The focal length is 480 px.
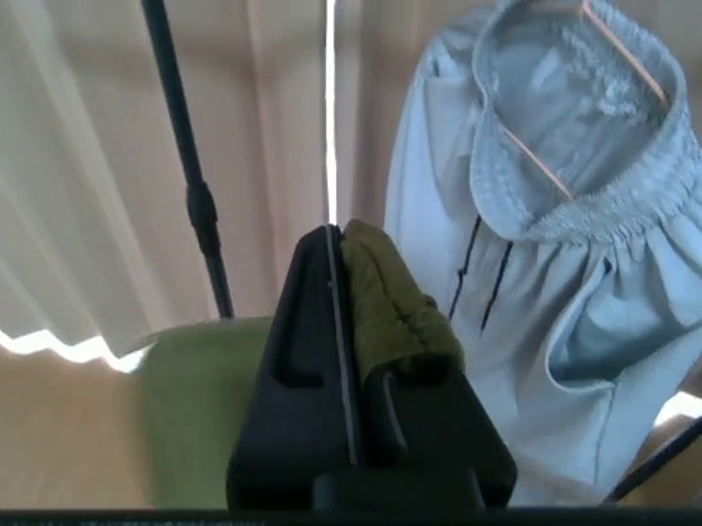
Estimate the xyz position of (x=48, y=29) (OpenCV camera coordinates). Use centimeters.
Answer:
(-42.7, -33.1, 62.1)

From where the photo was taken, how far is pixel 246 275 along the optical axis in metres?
1.01

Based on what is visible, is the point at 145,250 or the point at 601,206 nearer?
the point at 601,206

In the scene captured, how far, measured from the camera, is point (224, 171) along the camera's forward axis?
0.81 m

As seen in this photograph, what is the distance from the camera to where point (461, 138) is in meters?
0.51

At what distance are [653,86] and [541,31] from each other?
11.8 cm

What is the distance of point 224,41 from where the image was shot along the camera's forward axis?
65.0 cm

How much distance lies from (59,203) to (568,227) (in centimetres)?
90.0

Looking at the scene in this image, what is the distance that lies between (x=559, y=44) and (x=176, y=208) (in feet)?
2.33

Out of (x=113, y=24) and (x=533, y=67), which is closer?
(x=533, y=67)

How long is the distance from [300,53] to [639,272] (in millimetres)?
515

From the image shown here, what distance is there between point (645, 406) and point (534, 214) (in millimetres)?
173

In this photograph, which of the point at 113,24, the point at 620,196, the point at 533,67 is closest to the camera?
the point at 620,196

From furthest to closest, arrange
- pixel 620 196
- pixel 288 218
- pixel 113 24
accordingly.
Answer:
pixel 288 218, pixel 113 24, pixel 620 196

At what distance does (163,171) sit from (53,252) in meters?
0.37

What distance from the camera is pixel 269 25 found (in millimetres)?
633

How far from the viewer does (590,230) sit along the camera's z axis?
327 mm

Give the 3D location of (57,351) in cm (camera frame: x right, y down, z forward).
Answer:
(-84.2, 25.4, 126.7)

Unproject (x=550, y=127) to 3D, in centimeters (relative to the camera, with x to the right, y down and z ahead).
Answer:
(17.3, -11.8, 42.7)

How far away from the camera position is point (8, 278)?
3.383 ft

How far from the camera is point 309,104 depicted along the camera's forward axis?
27.79 inches

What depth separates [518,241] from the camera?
1.332 feet

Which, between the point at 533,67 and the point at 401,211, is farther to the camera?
the point at 401,211
